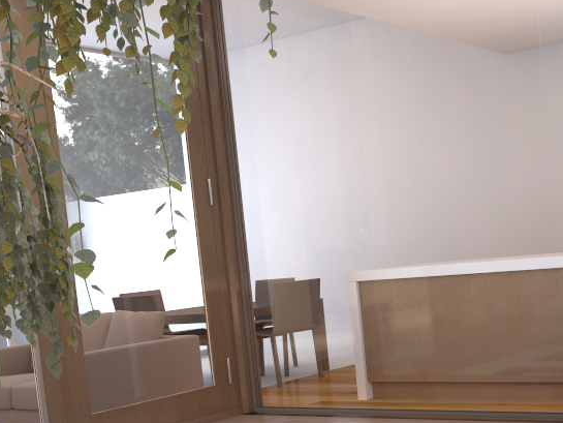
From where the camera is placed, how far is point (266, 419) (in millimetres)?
4932

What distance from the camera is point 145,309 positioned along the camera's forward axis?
4.89 metres

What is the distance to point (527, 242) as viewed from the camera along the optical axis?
392 cm

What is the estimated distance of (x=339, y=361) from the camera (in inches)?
188

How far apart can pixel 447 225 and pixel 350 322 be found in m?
0.81

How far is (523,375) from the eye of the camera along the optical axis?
394 cm

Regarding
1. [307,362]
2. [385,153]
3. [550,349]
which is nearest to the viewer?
[550,349]

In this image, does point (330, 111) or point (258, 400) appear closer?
point (330, 111)

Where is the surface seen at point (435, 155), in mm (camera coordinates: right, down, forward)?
(702, -283, 4286)

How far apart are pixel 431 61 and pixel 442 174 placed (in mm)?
538

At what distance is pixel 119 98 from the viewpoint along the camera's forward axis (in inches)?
194

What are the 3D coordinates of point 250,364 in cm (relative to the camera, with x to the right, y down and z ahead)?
(-17, 87, 523)

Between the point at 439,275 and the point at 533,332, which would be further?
the point at 439,275

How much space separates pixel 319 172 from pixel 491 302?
1242mm

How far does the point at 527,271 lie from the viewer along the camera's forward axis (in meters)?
3.92

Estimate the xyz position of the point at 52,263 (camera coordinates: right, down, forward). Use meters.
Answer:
(-0.41, 0.11, 1.89)

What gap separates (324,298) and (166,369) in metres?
0.87

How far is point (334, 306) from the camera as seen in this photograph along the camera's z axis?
4779 mm

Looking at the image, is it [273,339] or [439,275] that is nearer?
[439,275]

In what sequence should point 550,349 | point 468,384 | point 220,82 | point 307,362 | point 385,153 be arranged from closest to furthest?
point 550,349 → point 468,384 → point 385,153 → point 307,362 → point 220,82

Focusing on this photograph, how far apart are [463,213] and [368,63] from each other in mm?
934

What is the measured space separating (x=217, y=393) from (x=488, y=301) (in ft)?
5.73

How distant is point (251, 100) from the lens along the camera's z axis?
516cm
